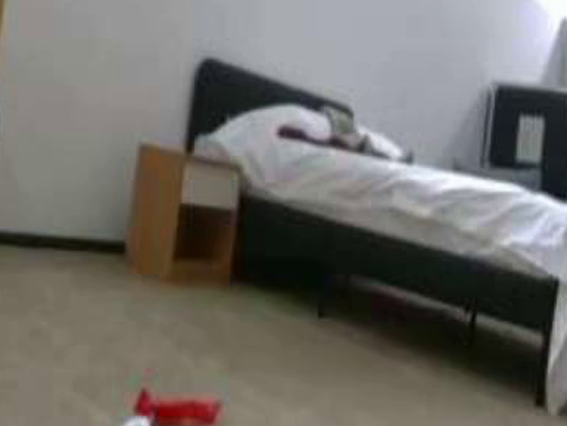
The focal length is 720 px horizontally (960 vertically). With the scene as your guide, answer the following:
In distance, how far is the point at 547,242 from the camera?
2.505m

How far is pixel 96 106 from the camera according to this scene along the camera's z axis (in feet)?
10.603

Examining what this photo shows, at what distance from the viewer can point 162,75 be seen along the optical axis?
11.490ft

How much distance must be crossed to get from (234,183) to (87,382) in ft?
5.415

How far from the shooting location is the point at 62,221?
10.360 feet

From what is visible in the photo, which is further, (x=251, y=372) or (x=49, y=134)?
(x=49, y=134)

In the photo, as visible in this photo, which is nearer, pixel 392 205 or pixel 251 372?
pixel 251 372

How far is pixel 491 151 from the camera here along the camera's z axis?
5.900m

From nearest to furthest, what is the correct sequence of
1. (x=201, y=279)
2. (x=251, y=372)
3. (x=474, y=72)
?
(x=251, y=372) → (x=201, y=279) → (x=474, y=72)

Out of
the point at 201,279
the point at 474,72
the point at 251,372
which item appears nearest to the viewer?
the point at 251,372

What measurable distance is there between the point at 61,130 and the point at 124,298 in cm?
81.1

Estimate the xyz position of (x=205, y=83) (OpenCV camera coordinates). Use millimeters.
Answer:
(-410, -512, 3697)

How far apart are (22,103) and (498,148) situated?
13.249 ft

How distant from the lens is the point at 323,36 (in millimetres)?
4400

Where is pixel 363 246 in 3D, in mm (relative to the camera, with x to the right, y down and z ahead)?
(321, 95, 3022)

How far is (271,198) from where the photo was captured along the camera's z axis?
3.315 meters

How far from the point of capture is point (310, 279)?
364.6cm

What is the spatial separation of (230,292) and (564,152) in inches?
135.21

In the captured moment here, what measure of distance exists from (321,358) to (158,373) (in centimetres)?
69.6

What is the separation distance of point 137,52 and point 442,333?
171.3 centimetres

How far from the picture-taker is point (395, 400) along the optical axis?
2198mm

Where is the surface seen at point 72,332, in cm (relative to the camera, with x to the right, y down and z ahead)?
(-61.0, 25.4, 207.8)

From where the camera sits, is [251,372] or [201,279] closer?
[251,372]
